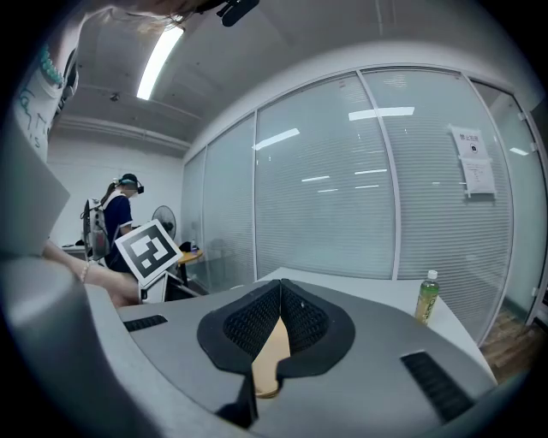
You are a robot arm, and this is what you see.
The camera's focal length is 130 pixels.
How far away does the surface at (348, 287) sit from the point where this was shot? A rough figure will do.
62 centimetres

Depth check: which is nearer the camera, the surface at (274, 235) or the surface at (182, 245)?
The surface at (274, 235)

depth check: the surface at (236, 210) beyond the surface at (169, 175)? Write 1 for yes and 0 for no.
0

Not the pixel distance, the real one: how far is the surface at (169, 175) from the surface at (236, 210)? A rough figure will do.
225 centimetres

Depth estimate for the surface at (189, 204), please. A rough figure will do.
206 centimetres

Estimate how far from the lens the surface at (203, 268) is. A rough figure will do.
180 centimetres

